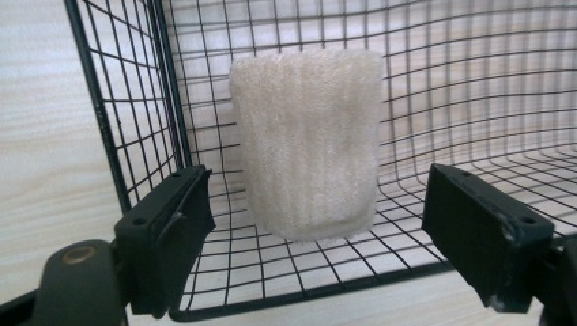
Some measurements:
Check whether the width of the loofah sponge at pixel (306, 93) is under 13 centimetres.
Yes

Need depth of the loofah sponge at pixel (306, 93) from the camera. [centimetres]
10.4

